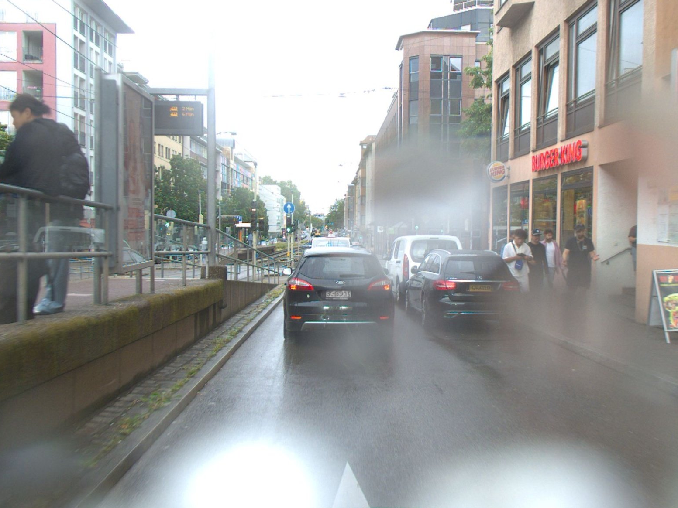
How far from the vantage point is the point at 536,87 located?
19.7 meters

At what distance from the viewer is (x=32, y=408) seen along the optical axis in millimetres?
4683

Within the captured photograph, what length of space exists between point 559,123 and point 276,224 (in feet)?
71.3

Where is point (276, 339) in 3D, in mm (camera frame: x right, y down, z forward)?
(-981, 1282, 11048)

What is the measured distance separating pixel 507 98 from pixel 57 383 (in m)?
21.3

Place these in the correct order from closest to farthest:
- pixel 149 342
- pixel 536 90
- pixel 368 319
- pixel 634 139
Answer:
pixel 149 342 < pixel 368 319 < pixel 634 139 < pixel 536 90

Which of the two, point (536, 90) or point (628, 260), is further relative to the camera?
point (536, 90)

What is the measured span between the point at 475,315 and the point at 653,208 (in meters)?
3.60

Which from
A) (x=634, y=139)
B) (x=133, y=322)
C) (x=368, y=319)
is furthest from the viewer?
(x=634, y=139)

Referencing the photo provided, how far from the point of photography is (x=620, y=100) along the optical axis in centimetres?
1410

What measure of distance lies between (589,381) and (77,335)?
572 centimetres

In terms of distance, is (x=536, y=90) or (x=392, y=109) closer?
(x=536, y=90)

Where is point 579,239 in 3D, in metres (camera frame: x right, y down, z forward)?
(4.88, -0.29, 14.24)

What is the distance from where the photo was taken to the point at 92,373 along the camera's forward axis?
5814 mm

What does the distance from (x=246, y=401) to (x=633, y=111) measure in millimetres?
10013

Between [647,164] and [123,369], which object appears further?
[647,164]

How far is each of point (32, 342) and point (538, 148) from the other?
56.5 ft

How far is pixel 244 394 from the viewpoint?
7284 millimetres

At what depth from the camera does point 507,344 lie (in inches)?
449

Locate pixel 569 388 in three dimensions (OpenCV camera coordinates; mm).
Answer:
(2577, 1439, 7855)

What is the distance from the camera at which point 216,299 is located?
11.4 m

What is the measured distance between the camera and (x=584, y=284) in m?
14.1

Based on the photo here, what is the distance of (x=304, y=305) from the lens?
1054cm
